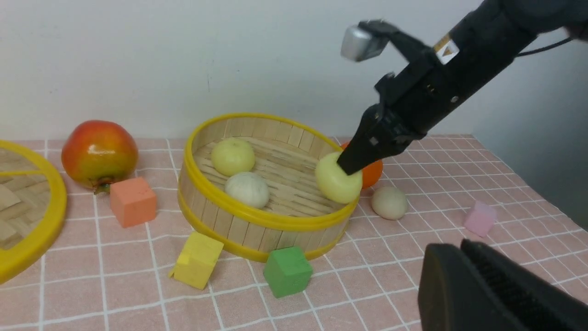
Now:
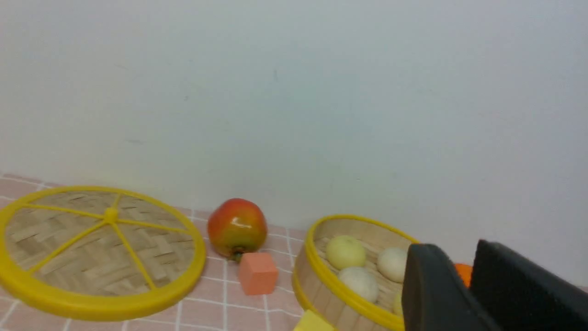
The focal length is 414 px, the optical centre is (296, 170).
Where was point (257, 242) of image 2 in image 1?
[127, 168]
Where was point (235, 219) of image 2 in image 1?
[92, 147]
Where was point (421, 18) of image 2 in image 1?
out of view
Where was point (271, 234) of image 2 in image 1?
[148, 150]
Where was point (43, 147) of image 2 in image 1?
out of view
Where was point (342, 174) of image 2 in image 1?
[217, 69]
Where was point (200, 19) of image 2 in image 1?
out of view
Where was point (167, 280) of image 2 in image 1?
[18, 238]
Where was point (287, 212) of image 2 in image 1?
[163, 122]
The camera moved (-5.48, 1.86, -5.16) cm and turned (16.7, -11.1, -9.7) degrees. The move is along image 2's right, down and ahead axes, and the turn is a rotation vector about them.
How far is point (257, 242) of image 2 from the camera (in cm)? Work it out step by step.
Match in image 1: (127, 168)
Lens distortion: small
Corrected for the turn = (127, 168) rotated by (-16.7, 11.1, 9.7) degrees = (204, 267)
Disparity in x = 204 - 257 = -53 px
Pixels from centre = 204 - 296 = -92 px
Depth = (focal length × move right - pixels from centre × move ahead) / disparity = (414 × (-5.48) - (-92) × (-5.16)) / (-53) = (-2268.72 - 474.72) / (-53) = -2743.44 / (-53) = 51.8 cm
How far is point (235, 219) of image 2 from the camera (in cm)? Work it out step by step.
Match in image 1: (92, 147)
Lens distortion: small
Corrected for the turn = (92, 147) rotated by (-16.7, 11.1, 9.7) degrees = (178, 240)
Disparity in x = 178 - 235 = -57 px
Pixels from centre = 178 - 296 = -118 px
Depth = (focal length × move right - pixels from centre × move ahead) / disparity = (414 × (-5.48) - (-118) × (-5.16)) / (-57) = (-2268.72 - 608.88) / (-57) = -2877.6 / (-57) = 50.5 cm
